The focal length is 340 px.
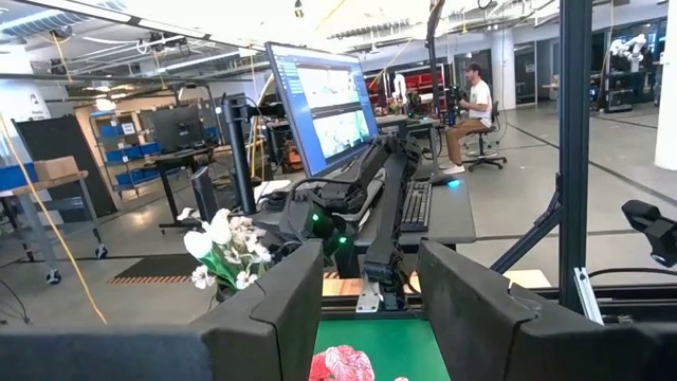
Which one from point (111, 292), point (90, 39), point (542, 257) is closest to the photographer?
point (542, 257)

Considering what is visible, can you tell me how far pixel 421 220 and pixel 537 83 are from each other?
18.801 feet

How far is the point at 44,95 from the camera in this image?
4993 mm

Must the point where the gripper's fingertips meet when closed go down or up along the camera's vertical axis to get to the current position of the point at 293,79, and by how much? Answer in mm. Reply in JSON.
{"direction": "up", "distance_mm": 360}

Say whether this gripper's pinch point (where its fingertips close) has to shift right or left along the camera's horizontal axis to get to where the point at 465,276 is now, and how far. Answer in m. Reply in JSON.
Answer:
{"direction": "right", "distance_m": 0.018}

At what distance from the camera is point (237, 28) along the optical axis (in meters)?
4.776

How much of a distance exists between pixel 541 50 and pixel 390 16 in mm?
2491

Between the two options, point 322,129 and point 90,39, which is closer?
point 322,129

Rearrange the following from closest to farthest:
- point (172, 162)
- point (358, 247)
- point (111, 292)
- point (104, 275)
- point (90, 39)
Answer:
point (358, 247)
point (111, 292)
point (104, 275)
point (172, 162)
point (90, 39)

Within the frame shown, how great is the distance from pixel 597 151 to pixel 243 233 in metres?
5.411

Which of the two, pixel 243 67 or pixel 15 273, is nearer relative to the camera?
pixel 15 273

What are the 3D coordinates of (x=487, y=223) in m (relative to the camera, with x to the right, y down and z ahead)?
(1.344, 0.278, 3.157)

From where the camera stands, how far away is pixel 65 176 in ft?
11.377

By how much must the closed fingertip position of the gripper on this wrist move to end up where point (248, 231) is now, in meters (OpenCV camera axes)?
(-0.170, 0.045, 0.475)

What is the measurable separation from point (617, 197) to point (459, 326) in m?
4.012

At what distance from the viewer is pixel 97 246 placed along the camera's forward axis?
3.962 meters

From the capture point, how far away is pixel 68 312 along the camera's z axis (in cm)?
274.4

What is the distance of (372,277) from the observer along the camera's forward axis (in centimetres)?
77.5

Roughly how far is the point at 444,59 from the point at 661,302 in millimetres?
5486

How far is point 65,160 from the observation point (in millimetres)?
3521

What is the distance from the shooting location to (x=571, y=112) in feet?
1.877

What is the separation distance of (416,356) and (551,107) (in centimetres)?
623.5

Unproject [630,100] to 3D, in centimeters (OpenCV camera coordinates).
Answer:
(486.0, -157.3, 569.1)

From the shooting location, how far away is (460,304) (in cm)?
7.6

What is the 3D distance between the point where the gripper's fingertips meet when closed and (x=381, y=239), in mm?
663

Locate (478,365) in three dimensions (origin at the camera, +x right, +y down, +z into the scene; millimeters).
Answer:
(28, 35, 69)
